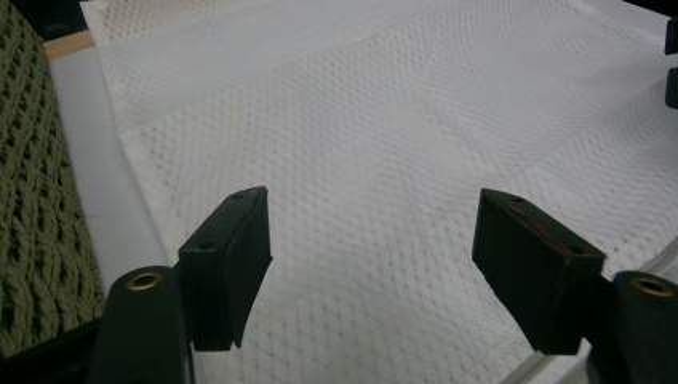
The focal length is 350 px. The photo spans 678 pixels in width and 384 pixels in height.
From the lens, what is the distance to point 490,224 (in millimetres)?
91

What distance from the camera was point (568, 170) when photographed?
206 millimetres

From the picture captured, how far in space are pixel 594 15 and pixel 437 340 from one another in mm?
320

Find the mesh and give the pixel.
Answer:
(360, 103)

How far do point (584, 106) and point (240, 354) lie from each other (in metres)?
0.264

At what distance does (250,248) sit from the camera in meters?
0.084

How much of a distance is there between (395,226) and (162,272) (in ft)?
0.442

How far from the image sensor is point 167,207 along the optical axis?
0.637 ft

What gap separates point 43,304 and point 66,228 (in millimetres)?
56

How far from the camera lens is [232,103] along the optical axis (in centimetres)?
23.4

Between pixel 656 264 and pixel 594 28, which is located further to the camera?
pixel 594 28

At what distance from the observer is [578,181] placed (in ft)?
0.661

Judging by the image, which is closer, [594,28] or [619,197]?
[619,197]

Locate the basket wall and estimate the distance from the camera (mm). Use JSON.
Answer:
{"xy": [31, 199], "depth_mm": 149}

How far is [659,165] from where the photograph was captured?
207 millimetres

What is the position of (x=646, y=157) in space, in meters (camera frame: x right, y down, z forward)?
(0.188, -0.021, 0.211)

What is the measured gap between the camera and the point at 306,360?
0.482 ft

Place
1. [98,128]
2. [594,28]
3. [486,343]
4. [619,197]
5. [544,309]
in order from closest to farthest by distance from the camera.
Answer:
[544,309]
[486,343]
[619,197]
[98,128]
[594,28]

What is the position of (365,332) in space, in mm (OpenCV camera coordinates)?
(11, 62, 154)
